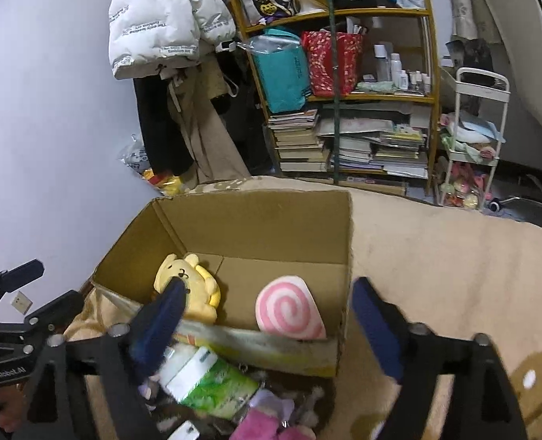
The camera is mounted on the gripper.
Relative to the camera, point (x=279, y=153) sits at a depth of 105.7 centimetres.
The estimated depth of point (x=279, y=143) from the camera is 101.0 centimetres.
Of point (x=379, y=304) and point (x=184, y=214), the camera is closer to point (x=379, y=304).
